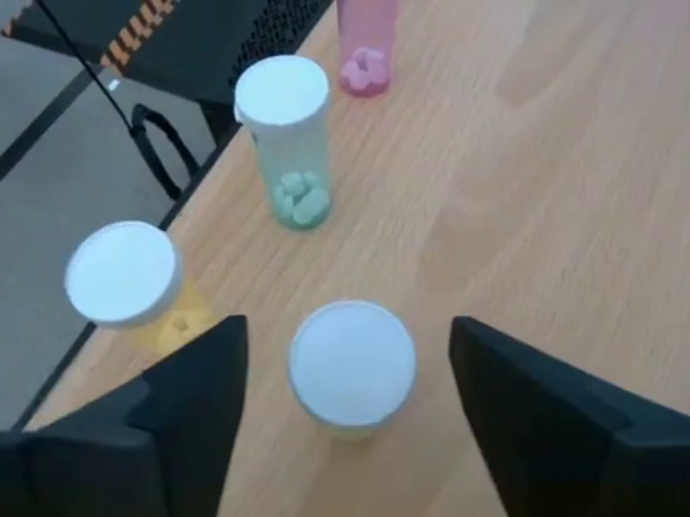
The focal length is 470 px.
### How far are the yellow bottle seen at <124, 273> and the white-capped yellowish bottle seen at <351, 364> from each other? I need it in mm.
57mm

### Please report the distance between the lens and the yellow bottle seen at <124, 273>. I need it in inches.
4.1in

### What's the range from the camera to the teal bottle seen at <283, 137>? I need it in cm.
13.5cm

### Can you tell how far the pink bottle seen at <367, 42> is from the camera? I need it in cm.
19.3cm

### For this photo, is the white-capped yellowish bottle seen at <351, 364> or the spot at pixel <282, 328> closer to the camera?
the white-capped yellowish bottle seen at <351, 364>

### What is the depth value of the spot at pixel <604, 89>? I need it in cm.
21.0cm

